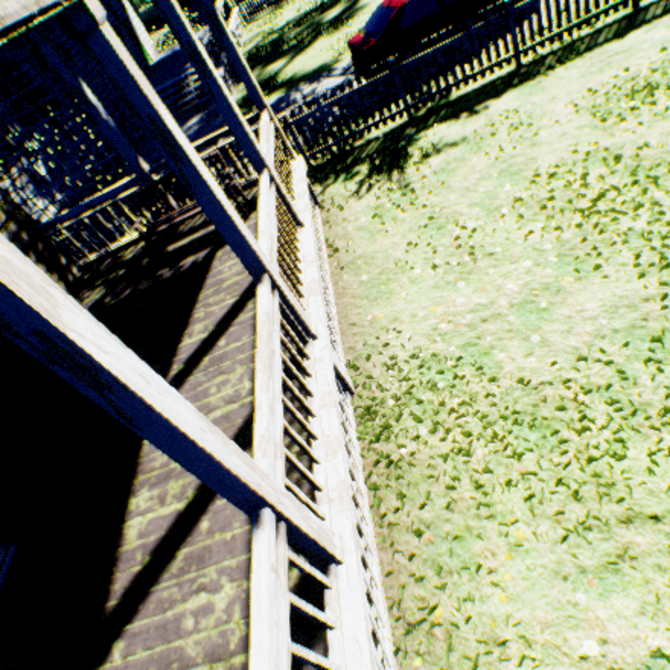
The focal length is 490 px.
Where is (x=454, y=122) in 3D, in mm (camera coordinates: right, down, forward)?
(2473, -4334, 9922)

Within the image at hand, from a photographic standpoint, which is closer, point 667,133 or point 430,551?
point 430,551

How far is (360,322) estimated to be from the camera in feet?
23.1

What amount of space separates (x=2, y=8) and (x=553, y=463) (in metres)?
4.97

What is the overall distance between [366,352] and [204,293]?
2.67 meters

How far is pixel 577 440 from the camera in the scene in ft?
14.7

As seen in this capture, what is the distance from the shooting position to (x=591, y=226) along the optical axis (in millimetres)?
6294

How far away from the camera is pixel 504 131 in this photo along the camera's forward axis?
8835 millimetres

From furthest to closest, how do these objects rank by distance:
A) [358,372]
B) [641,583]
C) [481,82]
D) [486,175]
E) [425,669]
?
[481,82], [486,175], [358,372], [425,669], [641,583]

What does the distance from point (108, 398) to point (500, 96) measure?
1015 cm

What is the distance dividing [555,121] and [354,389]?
6.02 meters

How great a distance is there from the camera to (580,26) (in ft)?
32.9

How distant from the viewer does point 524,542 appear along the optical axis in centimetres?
412

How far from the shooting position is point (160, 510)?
4875 millimetres

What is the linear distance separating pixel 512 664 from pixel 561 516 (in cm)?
123

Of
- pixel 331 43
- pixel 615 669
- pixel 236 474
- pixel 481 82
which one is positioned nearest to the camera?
pixel 236 474

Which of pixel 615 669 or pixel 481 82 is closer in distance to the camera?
pixel 615 669

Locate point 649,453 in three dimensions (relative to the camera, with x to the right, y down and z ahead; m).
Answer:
(2.77, 1.04, 4.10)

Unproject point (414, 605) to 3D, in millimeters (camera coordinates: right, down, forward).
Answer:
(710, 2372, 4187)

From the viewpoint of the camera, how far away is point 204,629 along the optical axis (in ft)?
12.5

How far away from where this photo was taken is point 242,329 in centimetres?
637

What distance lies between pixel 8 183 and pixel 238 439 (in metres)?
12.0

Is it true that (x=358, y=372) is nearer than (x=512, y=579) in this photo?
No
